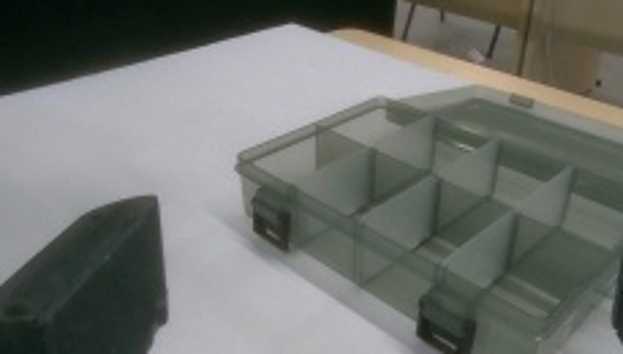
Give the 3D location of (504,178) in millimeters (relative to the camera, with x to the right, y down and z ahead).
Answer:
(121, 1, 364)

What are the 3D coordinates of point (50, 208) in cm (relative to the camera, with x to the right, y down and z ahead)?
(-16.2, 2.0, 37.3)

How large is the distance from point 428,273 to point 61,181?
267 millimetres

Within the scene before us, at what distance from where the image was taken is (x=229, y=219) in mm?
360

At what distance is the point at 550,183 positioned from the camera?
12.17 inches

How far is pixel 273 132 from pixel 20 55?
0.619 m

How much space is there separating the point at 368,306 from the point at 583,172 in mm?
143

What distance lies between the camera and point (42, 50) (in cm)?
92.8

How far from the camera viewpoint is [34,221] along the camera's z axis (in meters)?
0.361

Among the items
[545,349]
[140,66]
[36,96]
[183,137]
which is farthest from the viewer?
[140,66]

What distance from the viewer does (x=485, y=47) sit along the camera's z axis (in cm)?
271.2

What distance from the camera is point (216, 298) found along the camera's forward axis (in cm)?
29.9

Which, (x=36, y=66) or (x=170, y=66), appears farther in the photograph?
(x=36, y=66)

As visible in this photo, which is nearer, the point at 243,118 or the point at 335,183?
the point at 335,183

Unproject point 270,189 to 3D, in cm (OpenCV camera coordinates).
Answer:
(-2.2, 0.7, 32.1)

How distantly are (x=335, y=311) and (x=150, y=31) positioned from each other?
0.875 m

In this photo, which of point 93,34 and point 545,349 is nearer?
point 545,349

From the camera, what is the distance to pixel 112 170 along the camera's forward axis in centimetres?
41.5

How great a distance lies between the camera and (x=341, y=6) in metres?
1.390

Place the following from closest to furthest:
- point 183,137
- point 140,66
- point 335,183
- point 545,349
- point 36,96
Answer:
point 545,349, point 335,183, point 183,137, point 36,96, point 140,66

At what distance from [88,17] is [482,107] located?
71.2cm

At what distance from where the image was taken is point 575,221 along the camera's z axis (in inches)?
13.15

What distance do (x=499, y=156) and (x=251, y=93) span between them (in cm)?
24.9
